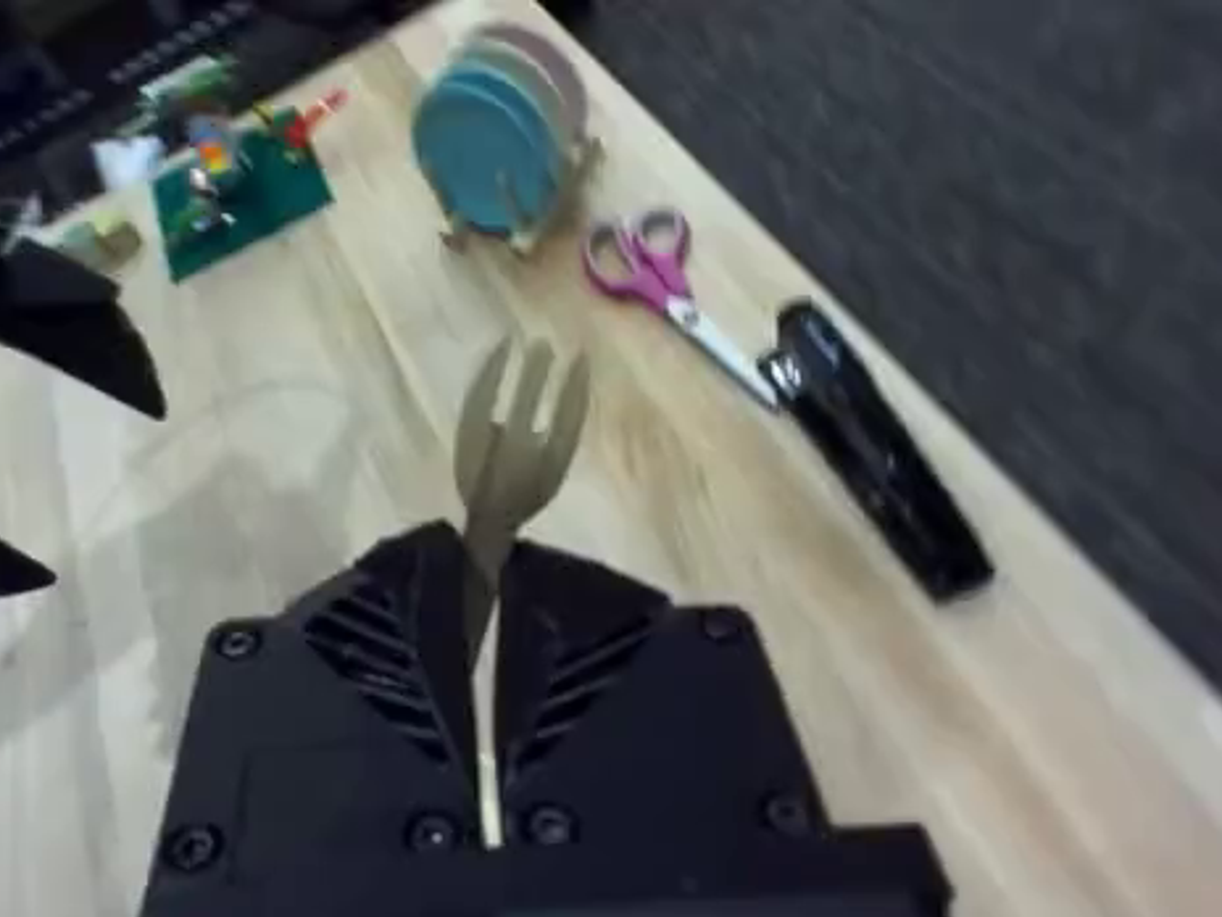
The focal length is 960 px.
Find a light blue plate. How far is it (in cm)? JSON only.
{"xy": [478, 130], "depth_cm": 66.9}
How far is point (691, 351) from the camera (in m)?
0.630
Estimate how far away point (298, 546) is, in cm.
64.4
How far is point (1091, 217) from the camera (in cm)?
153.4
